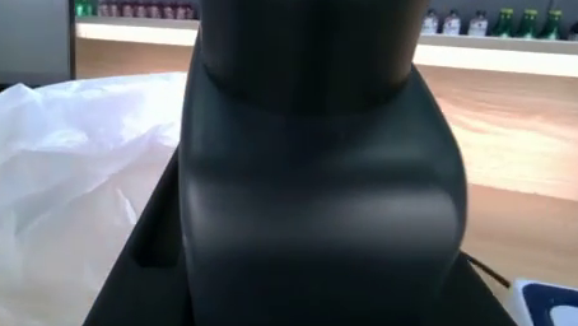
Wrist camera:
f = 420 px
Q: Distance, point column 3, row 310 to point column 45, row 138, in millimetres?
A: I'd say 137 millimetres.
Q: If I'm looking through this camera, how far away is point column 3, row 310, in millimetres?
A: It's about 261 millimetres away.
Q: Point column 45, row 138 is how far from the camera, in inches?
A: 8.3 inches, roughly.
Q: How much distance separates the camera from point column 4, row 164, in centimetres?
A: 20.8 centimetres, roughly.
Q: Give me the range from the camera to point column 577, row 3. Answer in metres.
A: Somewhere near 1.355 metres.
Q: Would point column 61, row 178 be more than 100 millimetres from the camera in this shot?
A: Yep
